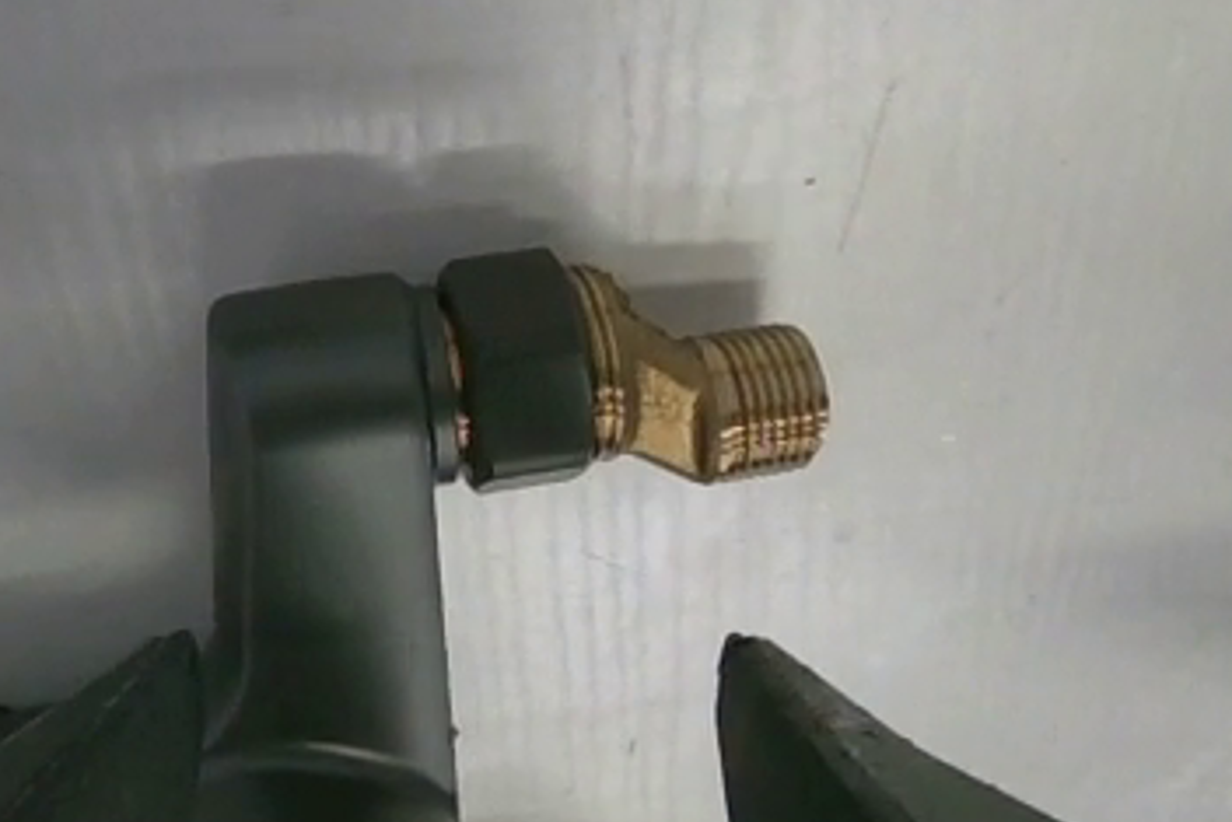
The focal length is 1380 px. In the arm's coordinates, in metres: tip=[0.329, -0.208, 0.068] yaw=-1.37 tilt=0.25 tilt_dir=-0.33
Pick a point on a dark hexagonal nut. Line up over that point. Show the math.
Dark hexagonal nut: at (516, 316)
Where the gripper would land: (434, 515)
Offset right in the picture ≈ 0.011 m
Offset up in the picture ≈ 0.023 m
Picture right, in the arm's axes = (cos(yaw), sin(yaw)) = (cos(-1.37), sin(-1.37)) = (0.199, -0.980)
Picture up, in the arm's axes = (-sin(yaw), cos(yaw)) = (0.980, 0.199)
Move = offset right * picture right + offset up * picture up = 0.011 * (0.199, -0.980) + 0.023 * (0.980, 0.199) = (0.025, -0.006) m
Goal = tip + move = (0.329, -0.208) + (0.025, -0.006) = (0.354, -0.214) m
Length of the move = sqrt(0.025^2 + (-0.006)^2) = 0.026 m
Lined up before the move (within 0.02 m)? 0.026 >= 0.02, so no
